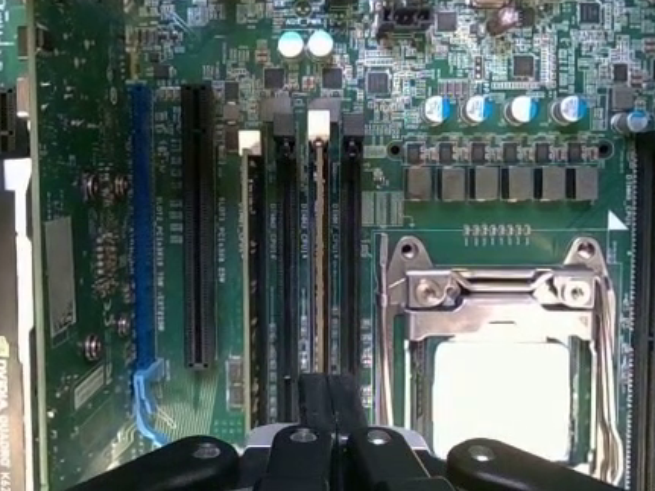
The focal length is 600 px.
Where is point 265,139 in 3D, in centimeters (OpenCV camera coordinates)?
(-2.0, -3.4, 18.7)

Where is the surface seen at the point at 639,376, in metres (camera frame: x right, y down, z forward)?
(0.100, 0.042, 0.202)

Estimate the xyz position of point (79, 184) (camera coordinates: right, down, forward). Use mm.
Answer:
(-61, -15, 143)

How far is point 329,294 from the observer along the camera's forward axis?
195 millimetres

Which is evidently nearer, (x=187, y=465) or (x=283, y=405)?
(x=187, y=465)

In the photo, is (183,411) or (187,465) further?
(183,411)

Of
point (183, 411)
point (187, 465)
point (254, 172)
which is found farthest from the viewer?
point (183, 411)

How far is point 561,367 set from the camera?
197mm

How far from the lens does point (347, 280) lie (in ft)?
0.642

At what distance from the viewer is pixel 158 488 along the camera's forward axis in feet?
0.305

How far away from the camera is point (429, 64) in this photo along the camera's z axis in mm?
191

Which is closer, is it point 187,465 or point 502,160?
point 187,465

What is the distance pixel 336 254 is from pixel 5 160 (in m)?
0.103

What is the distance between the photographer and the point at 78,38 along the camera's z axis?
0.455 feet

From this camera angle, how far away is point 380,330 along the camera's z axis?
19.8 centimetres

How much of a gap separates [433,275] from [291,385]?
0.058 metres

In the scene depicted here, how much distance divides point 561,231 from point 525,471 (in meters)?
0.112

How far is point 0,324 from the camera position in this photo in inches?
4.96

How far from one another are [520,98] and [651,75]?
1.76 inches

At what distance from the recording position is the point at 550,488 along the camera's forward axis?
0.320 ft

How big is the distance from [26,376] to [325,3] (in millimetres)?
139

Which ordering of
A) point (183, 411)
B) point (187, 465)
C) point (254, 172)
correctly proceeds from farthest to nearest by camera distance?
point (183, 411) > point (254, 172) > point (187, 465)

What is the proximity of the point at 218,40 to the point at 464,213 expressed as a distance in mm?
97
